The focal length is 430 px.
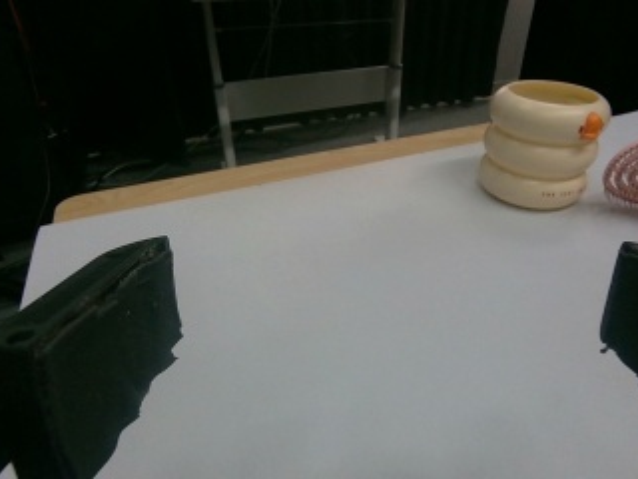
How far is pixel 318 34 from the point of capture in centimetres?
191.6

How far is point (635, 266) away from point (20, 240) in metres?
1.690

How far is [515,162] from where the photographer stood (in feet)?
1.239

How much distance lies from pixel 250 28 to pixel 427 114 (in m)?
1.133

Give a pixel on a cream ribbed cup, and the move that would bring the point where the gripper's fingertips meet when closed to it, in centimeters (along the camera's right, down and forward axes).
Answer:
(543, 144), offset (17.5, -8.8, 24.7)

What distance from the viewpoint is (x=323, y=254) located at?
0.348m

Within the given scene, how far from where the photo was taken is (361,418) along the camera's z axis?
8.90 inches

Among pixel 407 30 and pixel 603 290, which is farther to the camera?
pixel 407 30

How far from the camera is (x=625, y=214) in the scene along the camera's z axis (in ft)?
1.267

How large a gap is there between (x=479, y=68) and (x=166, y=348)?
279.6 cm

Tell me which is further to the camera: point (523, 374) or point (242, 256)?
point (242, 256)

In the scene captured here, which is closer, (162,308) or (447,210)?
(162,308)

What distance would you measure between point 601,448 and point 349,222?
24.5 centimetres

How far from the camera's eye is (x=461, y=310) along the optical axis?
0.290m

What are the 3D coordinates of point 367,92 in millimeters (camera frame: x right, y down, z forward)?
(214, -636, 1862)

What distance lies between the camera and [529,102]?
1.160 ft

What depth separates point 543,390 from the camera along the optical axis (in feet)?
0.770

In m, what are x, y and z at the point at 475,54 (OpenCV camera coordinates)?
(0.906, -1.068, 2.434)
